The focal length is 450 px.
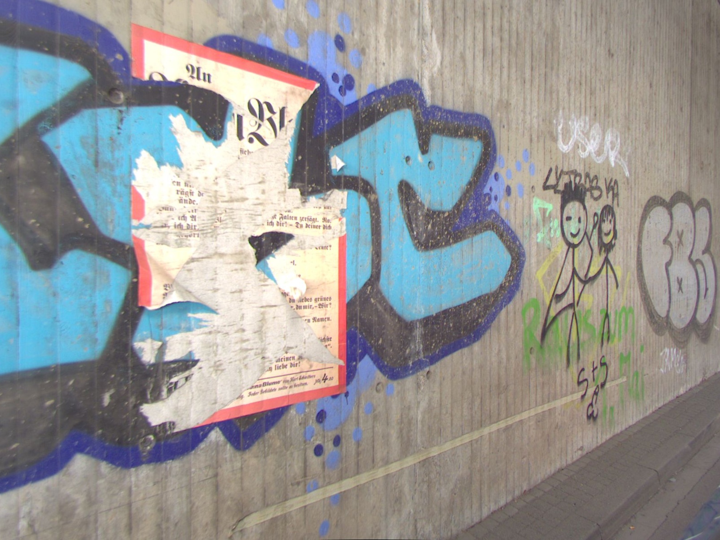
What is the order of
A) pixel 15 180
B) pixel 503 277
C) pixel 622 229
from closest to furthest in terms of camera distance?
pixel 15 180
pixel 503 277
pixel 622 229

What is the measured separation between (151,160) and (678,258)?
5.36 m

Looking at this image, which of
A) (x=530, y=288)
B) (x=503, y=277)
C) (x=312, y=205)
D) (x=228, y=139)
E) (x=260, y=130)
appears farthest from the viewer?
(x=530, y=288)

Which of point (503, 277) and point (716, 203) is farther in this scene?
point (716, 203)

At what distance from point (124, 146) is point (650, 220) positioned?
452 cm

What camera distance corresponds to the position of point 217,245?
5.08 ft

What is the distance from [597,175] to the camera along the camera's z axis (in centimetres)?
339

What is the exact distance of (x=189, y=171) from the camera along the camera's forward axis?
1320 millimetres

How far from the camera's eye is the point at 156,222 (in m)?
1.40

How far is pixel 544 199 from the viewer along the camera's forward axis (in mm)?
2897

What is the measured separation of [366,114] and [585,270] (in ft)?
7.81

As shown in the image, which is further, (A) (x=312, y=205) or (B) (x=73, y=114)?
(A) (x=312, y=205)

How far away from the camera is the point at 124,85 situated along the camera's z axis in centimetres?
124

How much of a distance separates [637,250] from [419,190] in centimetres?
300

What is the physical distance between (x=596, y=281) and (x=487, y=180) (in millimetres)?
1545

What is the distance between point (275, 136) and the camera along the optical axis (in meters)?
1.48

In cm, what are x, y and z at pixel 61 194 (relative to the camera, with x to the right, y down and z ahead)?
(-83, -20, 127)

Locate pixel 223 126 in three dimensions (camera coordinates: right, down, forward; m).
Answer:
(-0.42, -0.43, 1.40)

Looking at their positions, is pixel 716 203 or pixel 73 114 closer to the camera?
pixel 73 114

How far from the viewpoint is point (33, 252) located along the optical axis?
1.16m

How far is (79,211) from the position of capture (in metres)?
1.29

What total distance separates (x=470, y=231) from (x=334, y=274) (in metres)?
0.92

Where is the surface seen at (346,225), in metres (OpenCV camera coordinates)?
(-0.05, -0.16, 1.68)
